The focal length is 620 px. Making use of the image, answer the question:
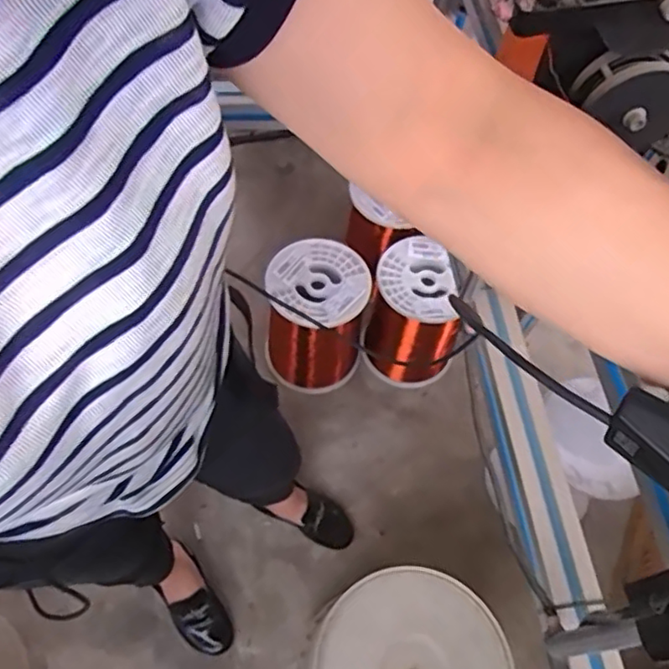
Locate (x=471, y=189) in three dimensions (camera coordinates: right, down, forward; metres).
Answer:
(0.058, -0.061, 0.262)

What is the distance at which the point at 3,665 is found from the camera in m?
1.120

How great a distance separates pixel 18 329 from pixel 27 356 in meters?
0.011

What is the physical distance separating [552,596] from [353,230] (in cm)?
100.5

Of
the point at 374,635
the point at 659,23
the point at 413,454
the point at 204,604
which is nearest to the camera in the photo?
the point at 659,23

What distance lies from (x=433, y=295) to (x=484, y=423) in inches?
26.73

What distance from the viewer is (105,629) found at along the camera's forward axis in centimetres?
120.5

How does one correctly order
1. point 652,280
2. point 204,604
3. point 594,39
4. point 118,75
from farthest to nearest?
point 204,604 → point 594,39 → point 652,280 → point 118,75

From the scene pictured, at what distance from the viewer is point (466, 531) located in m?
1.288

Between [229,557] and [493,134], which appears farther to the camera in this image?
[229,557]

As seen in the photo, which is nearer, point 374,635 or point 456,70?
point 456,70

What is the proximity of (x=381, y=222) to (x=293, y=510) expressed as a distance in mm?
637

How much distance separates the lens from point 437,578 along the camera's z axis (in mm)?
898

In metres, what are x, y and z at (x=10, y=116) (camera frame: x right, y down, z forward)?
(-0.101, -0.068, 0.193)

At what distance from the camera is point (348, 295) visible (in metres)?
1.247

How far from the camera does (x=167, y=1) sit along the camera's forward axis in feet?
0.642

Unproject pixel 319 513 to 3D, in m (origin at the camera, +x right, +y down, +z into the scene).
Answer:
(-0.030, 0.369, 1.273)

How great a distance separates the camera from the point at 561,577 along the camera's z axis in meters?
0.497

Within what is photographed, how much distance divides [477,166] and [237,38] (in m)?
0.108

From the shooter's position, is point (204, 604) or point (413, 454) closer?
point (204, 604)

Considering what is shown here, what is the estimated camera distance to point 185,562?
3.845ft

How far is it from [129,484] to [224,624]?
3.035 feet

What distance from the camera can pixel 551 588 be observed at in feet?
1.629
